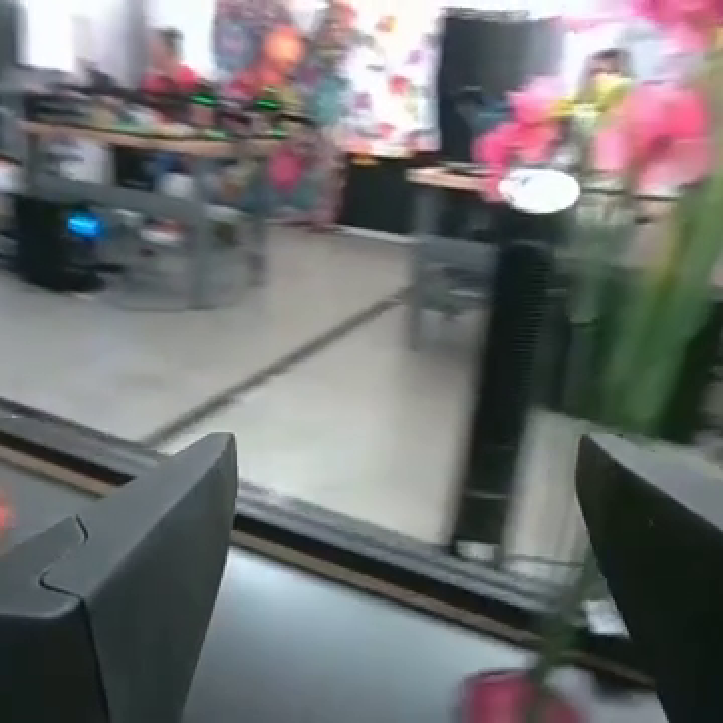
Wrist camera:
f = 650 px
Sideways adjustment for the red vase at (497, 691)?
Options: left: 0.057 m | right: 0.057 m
right: 0.057 m

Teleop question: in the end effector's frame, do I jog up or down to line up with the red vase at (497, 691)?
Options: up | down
down

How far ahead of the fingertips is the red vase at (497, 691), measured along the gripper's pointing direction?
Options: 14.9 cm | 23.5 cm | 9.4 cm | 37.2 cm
14.9 cm

